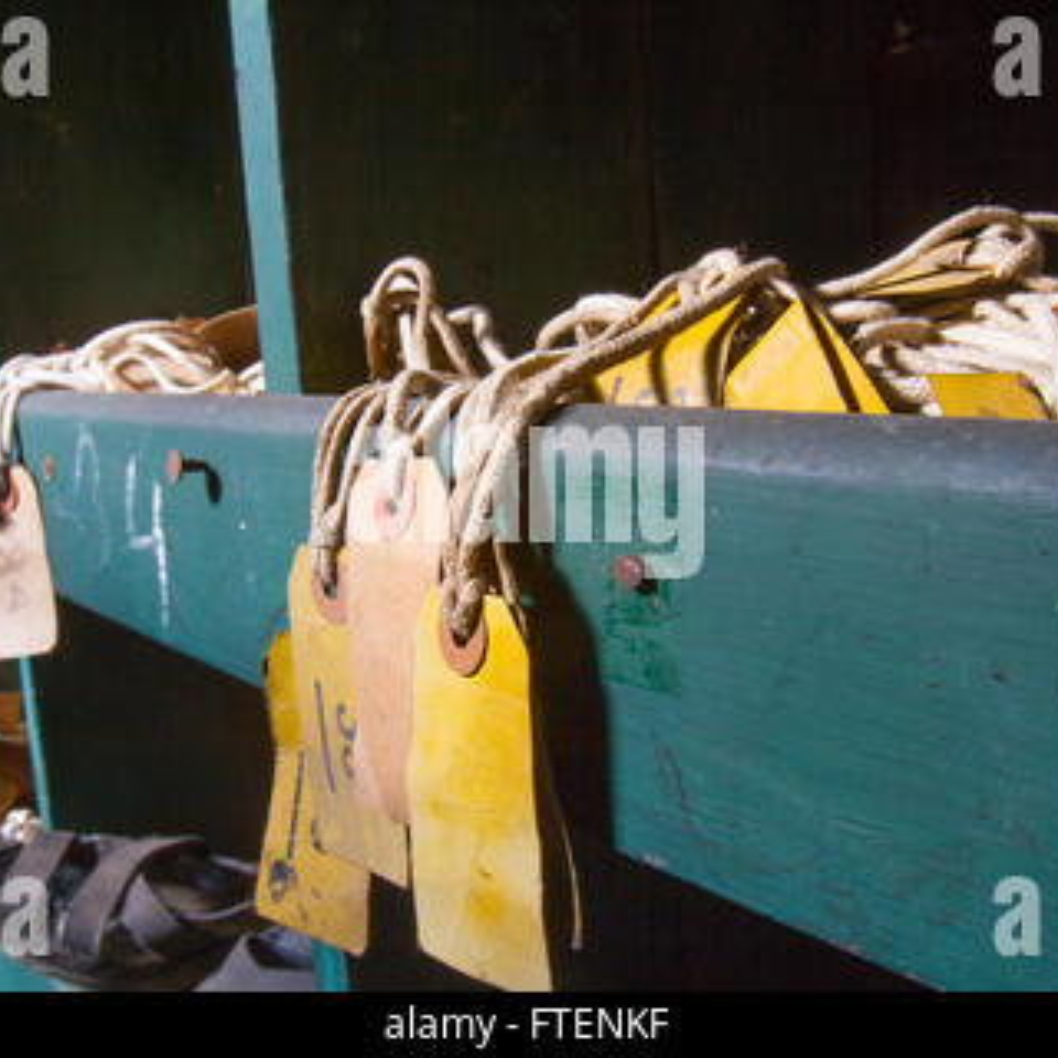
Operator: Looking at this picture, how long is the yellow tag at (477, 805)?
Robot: 11.5 cm
